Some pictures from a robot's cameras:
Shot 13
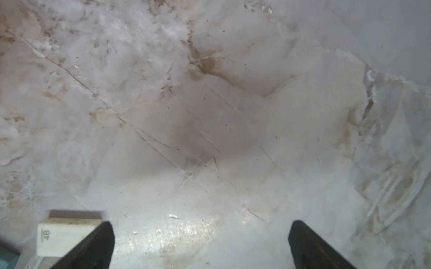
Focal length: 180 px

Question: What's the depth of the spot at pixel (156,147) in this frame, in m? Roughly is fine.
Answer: Maybe 0.14 m.

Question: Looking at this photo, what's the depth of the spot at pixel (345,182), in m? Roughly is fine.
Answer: The depth is 0.16 m.

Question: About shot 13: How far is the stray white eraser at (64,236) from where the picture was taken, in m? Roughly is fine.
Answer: I'd say 0.13 m.

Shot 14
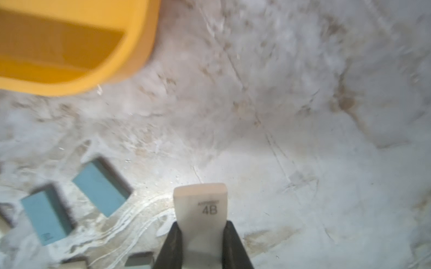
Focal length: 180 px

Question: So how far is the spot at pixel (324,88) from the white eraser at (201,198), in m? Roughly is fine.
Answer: I get 0.14 m.

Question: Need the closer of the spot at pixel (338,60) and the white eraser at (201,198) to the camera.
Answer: Going with the white eraser at (201,198).

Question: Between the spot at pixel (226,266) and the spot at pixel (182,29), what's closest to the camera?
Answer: The spot at pixel (226,266), I think.

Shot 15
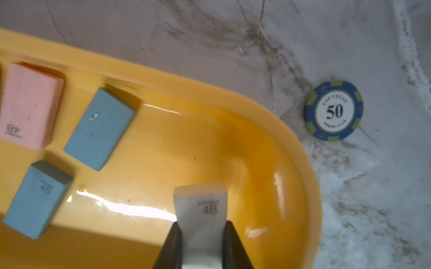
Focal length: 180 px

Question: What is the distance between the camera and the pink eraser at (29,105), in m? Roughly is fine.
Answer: 0.10 m from the camera.

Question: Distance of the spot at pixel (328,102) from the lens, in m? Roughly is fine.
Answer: I'd estimate 0.13 m.

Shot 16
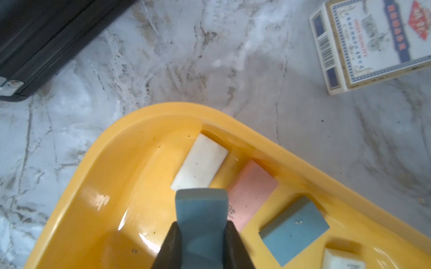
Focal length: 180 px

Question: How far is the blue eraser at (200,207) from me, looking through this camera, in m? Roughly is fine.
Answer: Maybe 0.08 m.

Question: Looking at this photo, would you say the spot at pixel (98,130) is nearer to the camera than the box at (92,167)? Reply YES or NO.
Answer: NO.

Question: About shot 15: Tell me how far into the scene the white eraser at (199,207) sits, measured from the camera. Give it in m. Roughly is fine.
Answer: Roughly 0.09 m.

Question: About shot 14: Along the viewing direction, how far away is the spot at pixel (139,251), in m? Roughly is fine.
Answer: I'd estimate 0.18 m.

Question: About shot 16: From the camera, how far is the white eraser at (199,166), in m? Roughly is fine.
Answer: Estimated at 0.13 m.

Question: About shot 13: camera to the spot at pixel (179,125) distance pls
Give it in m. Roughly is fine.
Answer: About 0.15 m.

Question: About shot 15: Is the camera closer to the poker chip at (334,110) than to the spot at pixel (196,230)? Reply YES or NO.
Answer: NO.

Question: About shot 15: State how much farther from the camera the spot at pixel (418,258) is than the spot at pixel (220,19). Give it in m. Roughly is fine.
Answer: The spot at pixel (418,258) sits 0.05 m further back.

